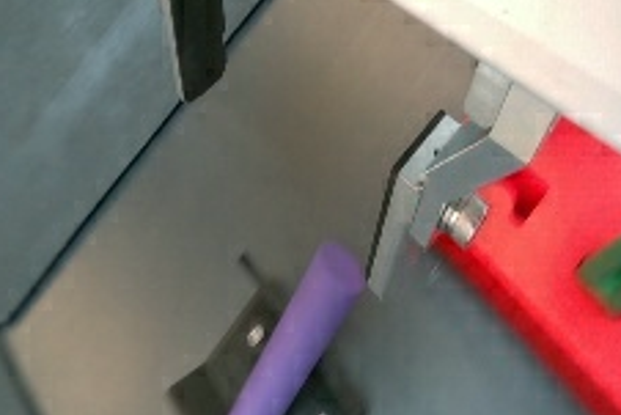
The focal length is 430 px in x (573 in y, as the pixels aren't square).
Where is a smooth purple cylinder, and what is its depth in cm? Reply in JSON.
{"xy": [333, 278], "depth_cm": 24.8}
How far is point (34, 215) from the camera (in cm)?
41.7
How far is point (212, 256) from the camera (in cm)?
39.8
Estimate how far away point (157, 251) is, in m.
0.413
